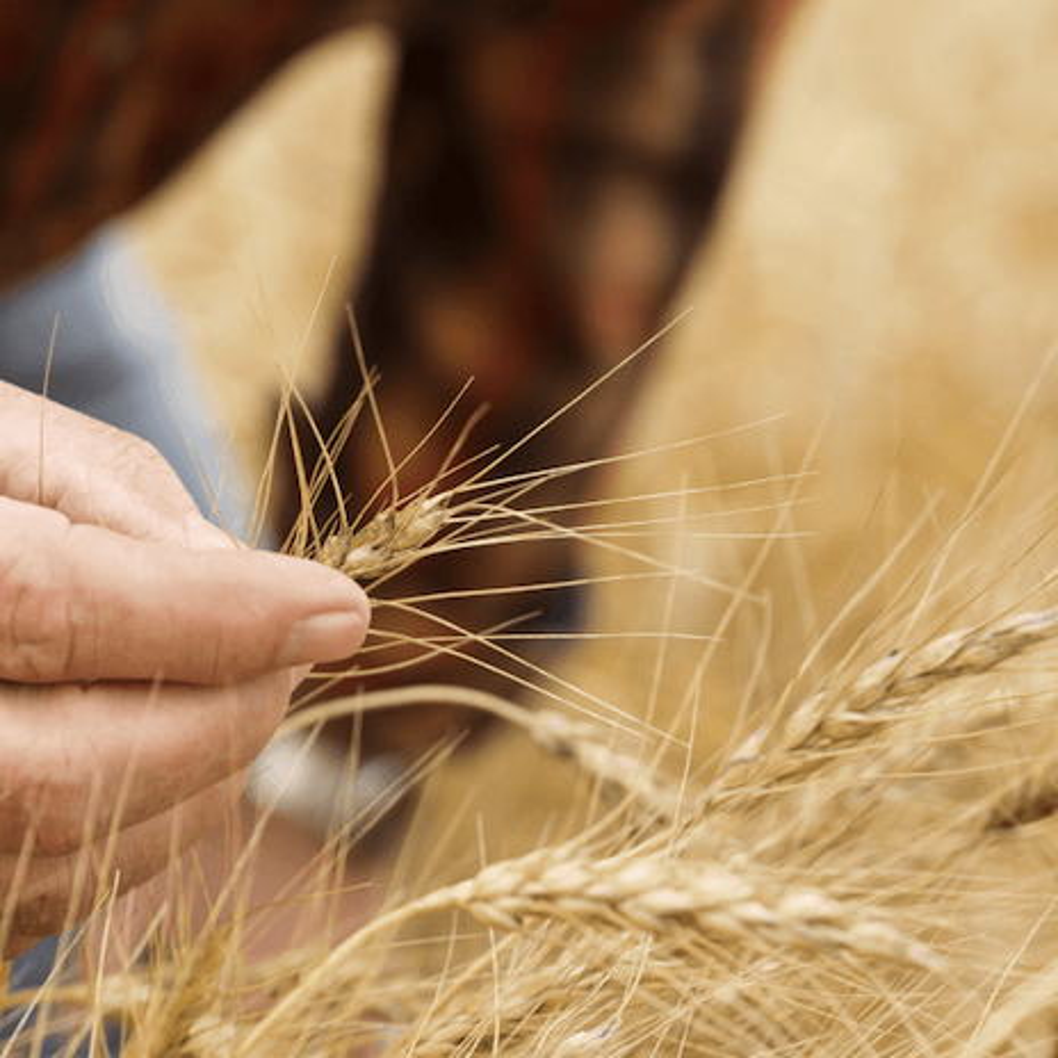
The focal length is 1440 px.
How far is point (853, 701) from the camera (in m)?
0.18
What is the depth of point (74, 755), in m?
0.17
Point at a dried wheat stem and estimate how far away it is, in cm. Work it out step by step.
Location: (539, 726)
Endpoints: (297, 712), (676, 790)
Size in the image = sqrt((676 - 297)**2 + (790 - 712)**2) = 387 px
Physical size ~ 5.8 cm
Depth = focal length * physical size / size in the image = 1440 * 5.8 / 387 = 21.6 cm
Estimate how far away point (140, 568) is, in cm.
16.2
